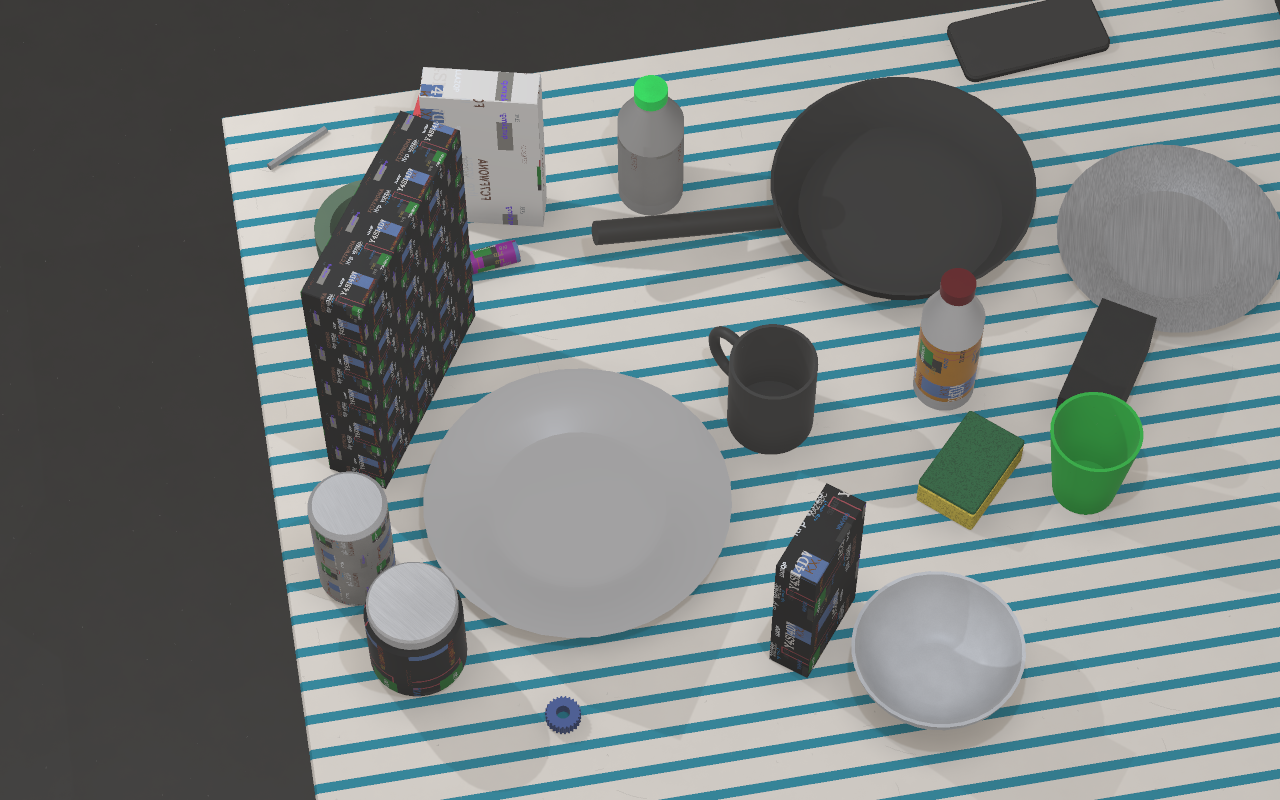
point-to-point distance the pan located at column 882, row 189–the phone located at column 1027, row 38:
22 centimeters
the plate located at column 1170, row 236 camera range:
294 centimeters
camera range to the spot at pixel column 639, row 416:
284 centimeters
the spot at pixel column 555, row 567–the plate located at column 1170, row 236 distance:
65 centimeters
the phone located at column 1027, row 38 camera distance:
306 centimeters
